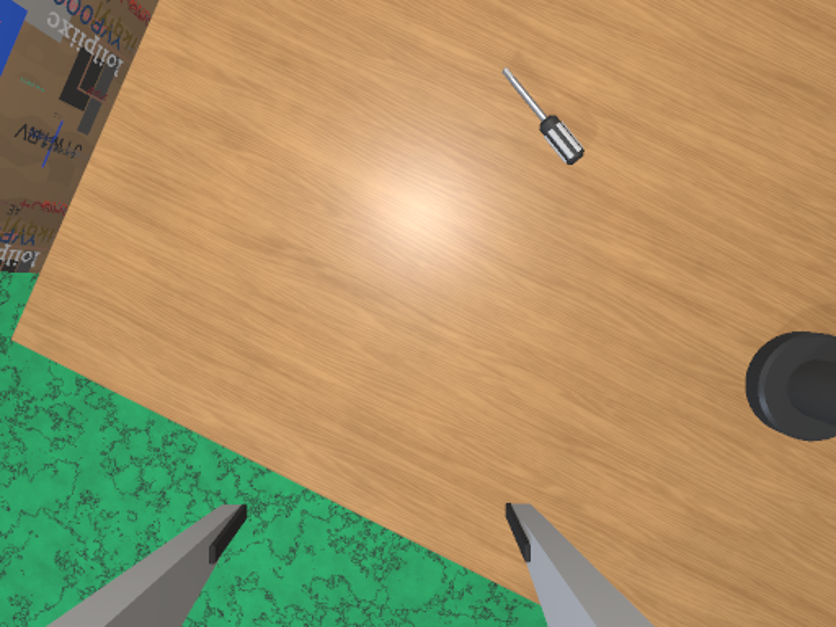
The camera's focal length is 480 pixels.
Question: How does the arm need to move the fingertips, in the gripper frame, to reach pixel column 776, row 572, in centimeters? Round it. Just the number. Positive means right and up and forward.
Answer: (33, -17, 25)

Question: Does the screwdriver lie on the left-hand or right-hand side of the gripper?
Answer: right

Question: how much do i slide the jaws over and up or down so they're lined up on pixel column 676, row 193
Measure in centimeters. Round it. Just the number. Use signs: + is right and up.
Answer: (24, 15)

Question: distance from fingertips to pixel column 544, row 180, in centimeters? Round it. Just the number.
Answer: 33

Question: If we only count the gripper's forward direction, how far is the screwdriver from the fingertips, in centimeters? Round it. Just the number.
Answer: 24

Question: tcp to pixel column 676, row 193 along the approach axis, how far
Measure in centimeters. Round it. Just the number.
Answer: 25

